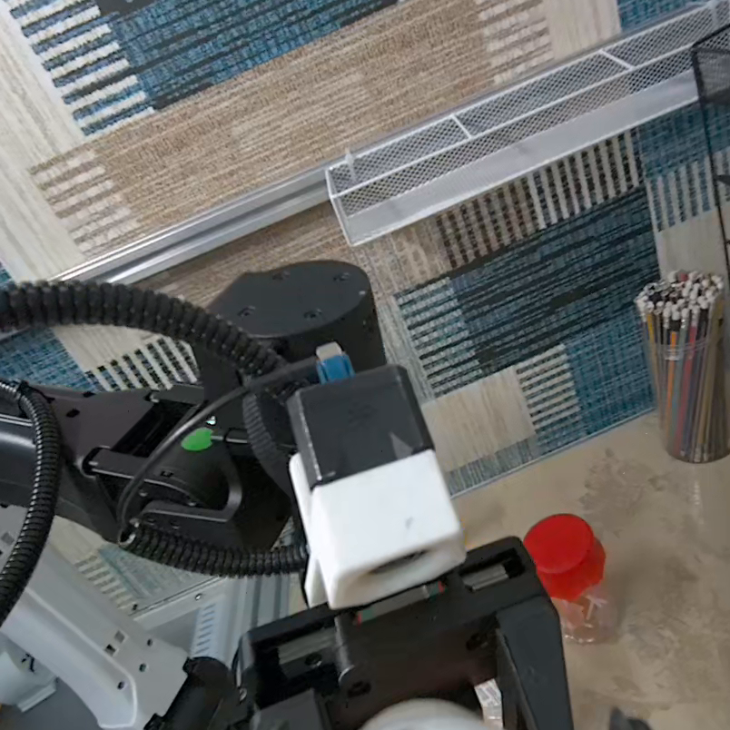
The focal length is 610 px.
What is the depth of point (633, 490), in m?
0.70
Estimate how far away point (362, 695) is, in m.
0.19
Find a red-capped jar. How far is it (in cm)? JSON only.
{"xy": [565, 547], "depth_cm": 53.1}
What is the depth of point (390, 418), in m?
0.15
